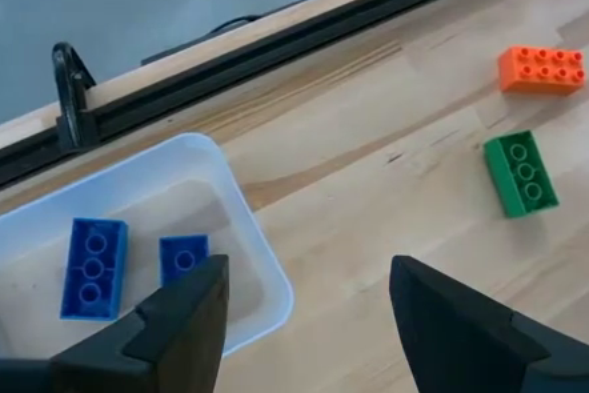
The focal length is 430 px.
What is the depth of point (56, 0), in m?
1.245
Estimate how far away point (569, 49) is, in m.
0.389
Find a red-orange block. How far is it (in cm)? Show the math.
Pixel: (539, 71)
Edges: (499, 67), (584, 73)
Apparent size = sqrt((584 - 499)^2 + (73 - 67)^2) = 85 px
Actual size: about 7.0 cm
Depth = focal length * actual size / apparent size = 430 * 7.0 / 85 = 35.4 cm
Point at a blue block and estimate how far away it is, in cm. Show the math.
Pixel: (97, 236)
Edges: (89, 319), (101, 219)
Apparent size = sqrt((101 - 89)^2 + (319 - 219)^2) = 101 px
Actual size: about 6.5 cm
Depth = focal length * actual size / apparent size = 430 * 6.5 / 101 = 27.7 cm
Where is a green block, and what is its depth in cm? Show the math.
Pixel: (516, 165)
Edges: (504, 135), (534, 213)
Apparent size = sqrt((534 - 504)^2 + (213 - 135)^2) = 84 px
Actual size: about 6.5 cm
Depth = focal length * actual size / apparent size = 430 * 6.5 / 84 = 33.3 cm
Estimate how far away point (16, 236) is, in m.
0.279
